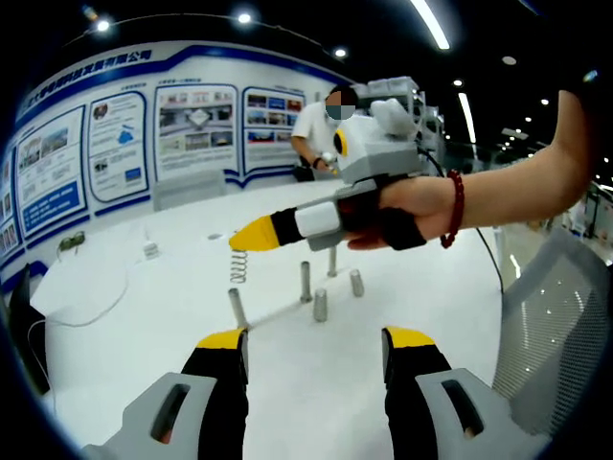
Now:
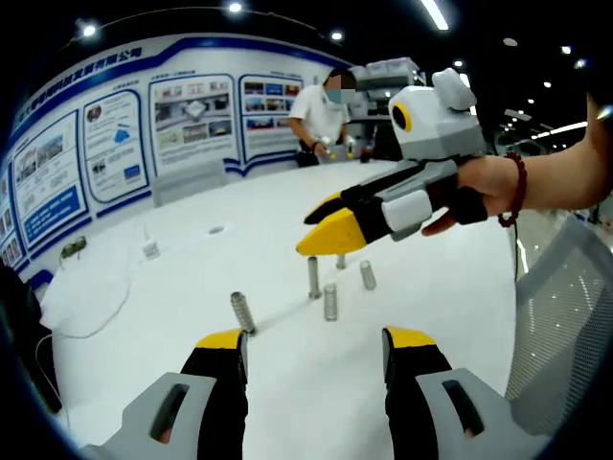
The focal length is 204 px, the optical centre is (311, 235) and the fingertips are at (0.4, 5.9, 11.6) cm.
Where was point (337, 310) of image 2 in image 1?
[327, 313]
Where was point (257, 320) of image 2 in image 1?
[249, 318]
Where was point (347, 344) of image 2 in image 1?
[336, 344]
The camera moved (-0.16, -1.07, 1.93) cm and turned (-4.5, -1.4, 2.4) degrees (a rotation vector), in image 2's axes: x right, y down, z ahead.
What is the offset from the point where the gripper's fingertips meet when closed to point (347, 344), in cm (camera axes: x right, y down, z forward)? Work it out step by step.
In image 1: (336, 344)
Lens distortion: large, but it has little effect on this depth
With the camera's turn undone = (336, 344) rotated by (4.5, 1.4, -2.4) degrees = (344, 323)
Disparity in y = 323 - 344 = -21 px
Pixels from centre = 323 - 235 = 88 px
Depth = (focal length · move down - pixels from centre · move ahead) / disparity = (204 · (-1.07) - 88 · 1.93) / (-21) = (-218.28 - 169.84) / (-21) = -388.12 / (-21) = 18.5 cm
Right of the camera ≈ 3.7 cm
Down from the camera ≈ 11.2 cm
Offset = (right, down, depth) - fingertips = (3.7, 11.2, 18.5) - (0.4, 5.9, 11.6) = (3.3, 5.3, 6.9) cm
Between the fingers? no
